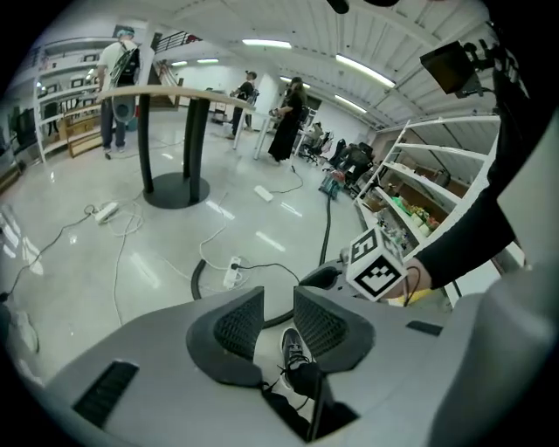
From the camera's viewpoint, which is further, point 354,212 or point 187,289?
point 354,212

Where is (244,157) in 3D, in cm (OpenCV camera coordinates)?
(-62.4, -111.4, 207.8)

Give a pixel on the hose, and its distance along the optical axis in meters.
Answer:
[327, 231], 1.371 meters

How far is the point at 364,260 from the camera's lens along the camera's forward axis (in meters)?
0.157

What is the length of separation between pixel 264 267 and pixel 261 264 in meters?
0.027

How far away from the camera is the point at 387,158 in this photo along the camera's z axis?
6.346 feet

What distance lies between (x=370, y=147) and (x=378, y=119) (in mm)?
3466

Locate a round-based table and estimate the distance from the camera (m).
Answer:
(175, 188), 0.950 m

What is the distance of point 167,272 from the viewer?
52.3 centimetres

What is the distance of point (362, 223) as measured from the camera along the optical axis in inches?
80.95

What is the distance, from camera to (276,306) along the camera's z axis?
64.6 centimetres

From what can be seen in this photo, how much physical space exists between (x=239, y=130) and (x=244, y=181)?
1.316 metres

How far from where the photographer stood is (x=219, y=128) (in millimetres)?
3311

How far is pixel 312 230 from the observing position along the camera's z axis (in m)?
1.291

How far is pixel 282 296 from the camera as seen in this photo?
2.297 feet

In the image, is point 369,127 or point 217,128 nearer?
point 217,128

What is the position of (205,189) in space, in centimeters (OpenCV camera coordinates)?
(-67.8, -29.8, 108.4)

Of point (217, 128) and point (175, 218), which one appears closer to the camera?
point (175, 218)

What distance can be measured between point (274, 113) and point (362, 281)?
257.6cm
